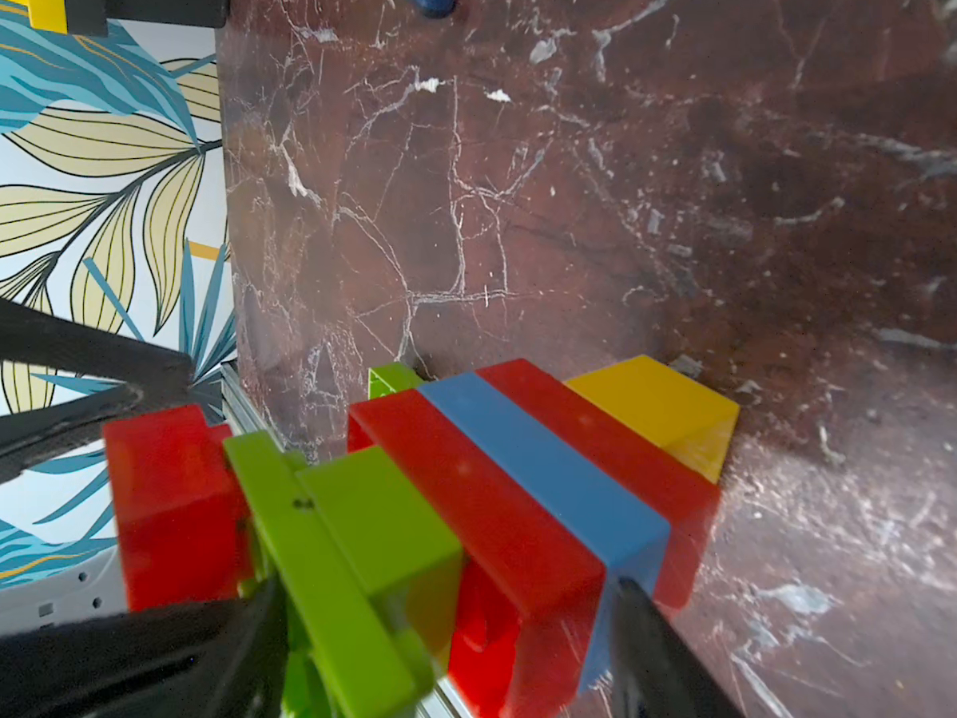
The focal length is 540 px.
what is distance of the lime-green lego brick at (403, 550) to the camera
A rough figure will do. 9 centimetres.
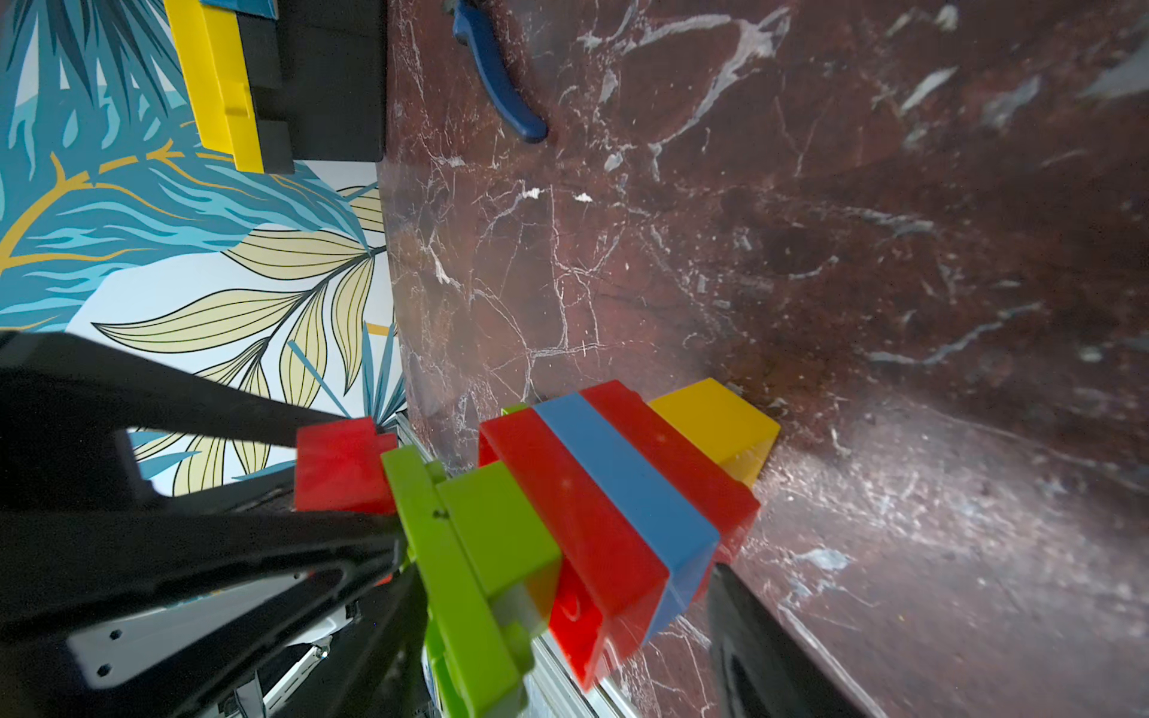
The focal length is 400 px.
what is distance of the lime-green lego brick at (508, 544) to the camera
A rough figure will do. 9 centimetres.
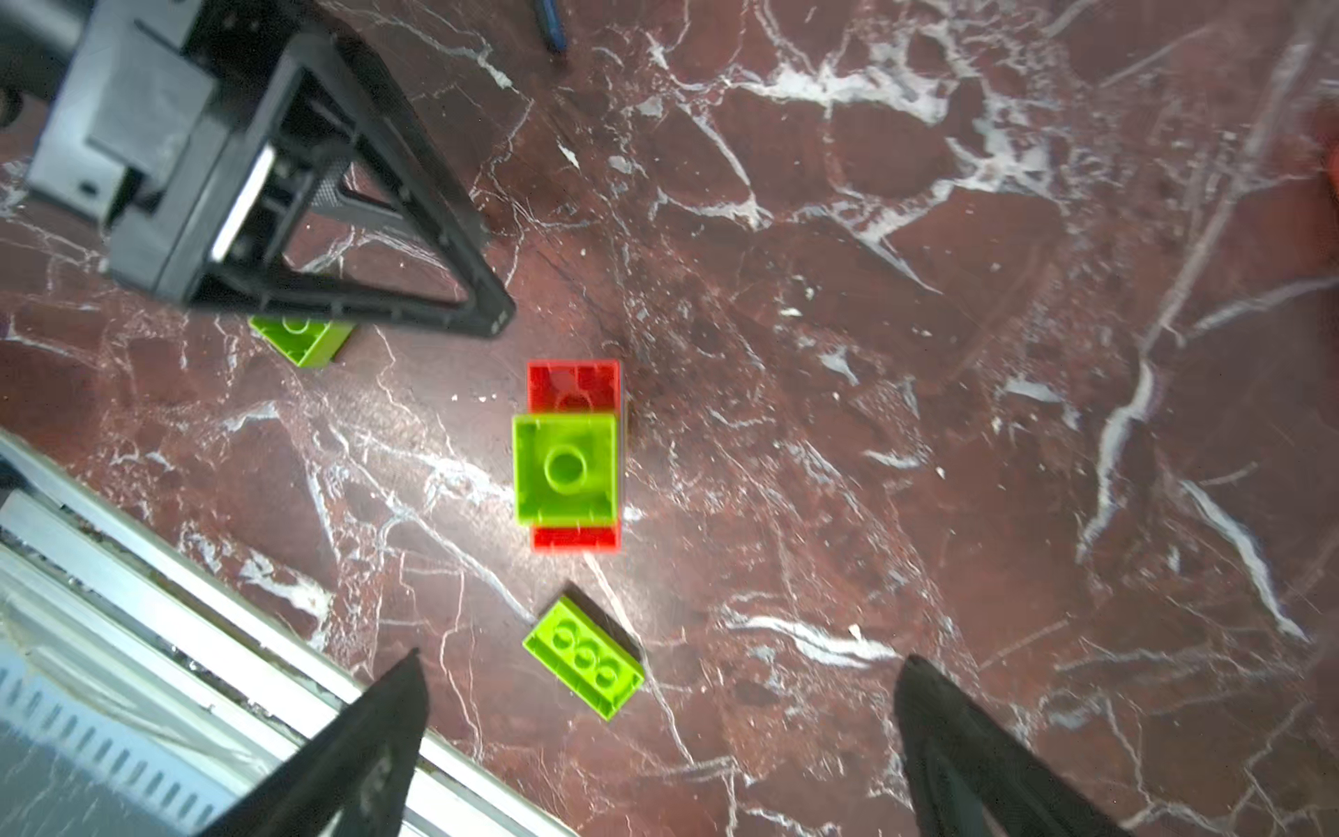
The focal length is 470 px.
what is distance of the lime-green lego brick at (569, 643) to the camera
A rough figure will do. 27 centimetres.
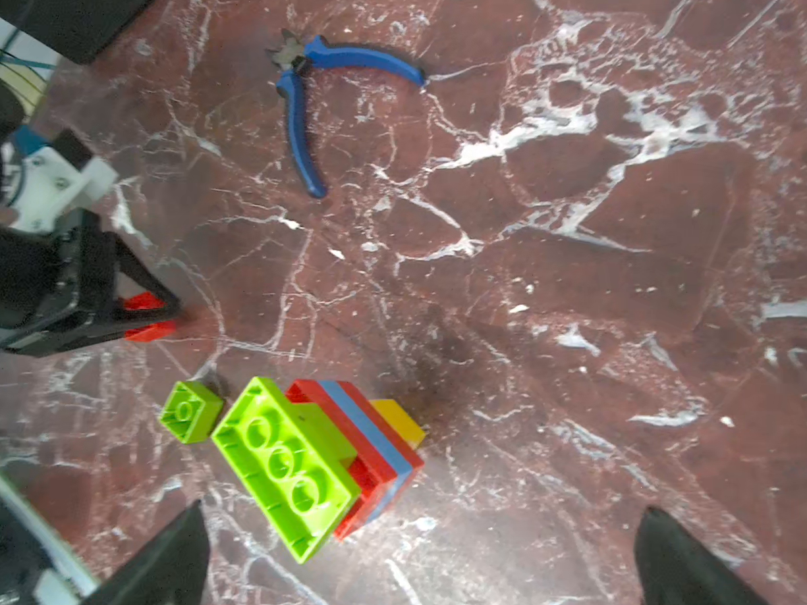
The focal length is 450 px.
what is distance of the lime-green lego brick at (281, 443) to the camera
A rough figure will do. 18 centimetres.
